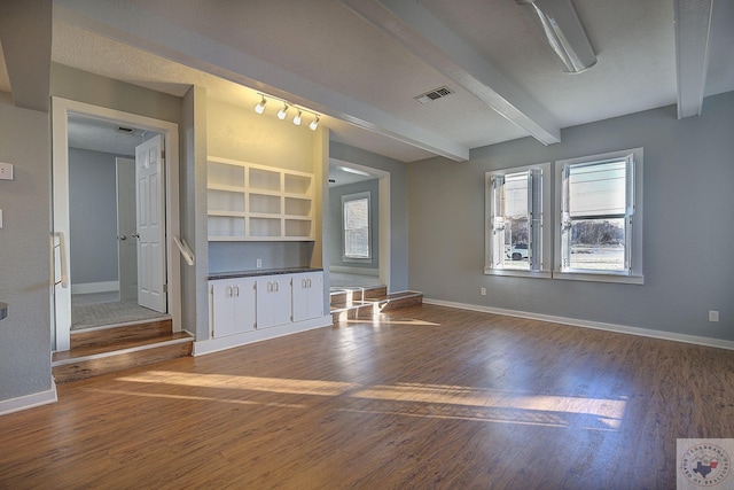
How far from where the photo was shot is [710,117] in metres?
3.88

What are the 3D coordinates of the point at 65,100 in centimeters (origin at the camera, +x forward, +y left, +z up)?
(312, 274, 132)

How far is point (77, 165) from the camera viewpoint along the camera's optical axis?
19.5 feet

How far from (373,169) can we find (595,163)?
132 inches

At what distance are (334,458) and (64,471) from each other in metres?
1.41

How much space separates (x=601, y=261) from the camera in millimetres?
4621

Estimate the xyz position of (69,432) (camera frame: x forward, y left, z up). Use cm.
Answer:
(216, 188, -118)

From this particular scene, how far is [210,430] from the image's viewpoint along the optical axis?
2176mm

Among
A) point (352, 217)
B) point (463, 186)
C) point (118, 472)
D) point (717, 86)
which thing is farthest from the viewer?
point (352, 217)

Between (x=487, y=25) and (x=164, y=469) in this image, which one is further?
(x=487, y=25)

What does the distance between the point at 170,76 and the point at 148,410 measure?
297 cm

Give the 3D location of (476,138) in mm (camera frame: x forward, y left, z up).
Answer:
(5355, -1714, 1669)

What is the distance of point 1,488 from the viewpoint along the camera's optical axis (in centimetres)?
167

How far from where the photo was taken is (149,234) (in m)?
4.14

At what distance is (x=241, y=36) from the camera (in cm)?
267

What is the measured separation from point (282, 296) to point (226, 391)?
1701 mm

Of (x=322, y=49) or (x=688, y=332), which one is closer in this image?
(x=322, y=49)

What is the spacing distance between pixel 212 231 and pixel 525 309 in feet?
15.4

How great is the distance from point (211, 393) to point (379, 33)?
3110mm

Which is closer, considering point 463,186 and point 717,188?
point 717,188

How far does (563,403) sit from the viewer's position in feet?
8.34

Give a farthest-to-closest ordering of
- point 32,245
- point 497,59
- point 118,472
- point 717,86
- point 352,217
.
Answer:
point 352,217 → point 717,86 → point 497,59 → point 32,245 → point 118,472

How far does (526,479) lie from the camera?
5.69ft
